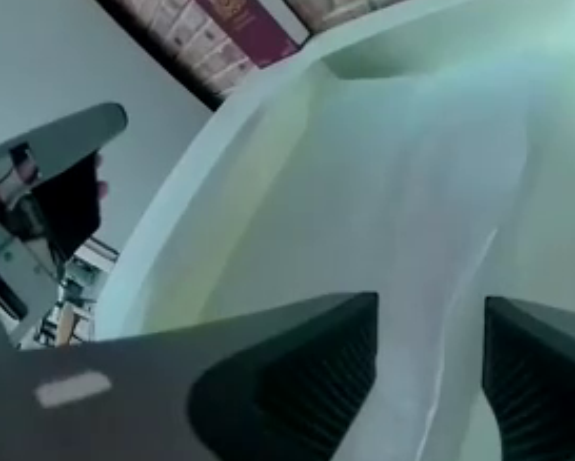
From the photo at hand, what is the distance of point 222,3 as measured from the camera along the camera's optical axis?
0.48 meters

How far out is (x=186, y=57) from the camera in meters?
0.91

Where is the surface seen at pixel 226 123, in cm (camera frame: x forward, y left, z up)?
(54.6, 10.9, 17.3)

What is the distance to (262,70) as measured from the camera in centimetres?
58.4

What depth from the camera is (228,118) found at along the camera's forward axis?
1.802 ft

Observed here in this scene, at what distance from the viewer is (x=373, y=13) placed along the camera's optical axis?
0.35 meters

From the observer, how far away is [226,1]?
464 millimetres

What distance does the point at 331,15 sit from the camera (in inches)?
16.51

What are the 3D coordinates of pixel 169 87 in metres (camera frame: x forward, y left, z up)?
(0.911, 0.363, 0.383)

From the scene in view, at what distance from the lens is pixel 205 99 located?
3.743ft

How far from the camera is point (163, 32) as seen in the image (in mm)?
851
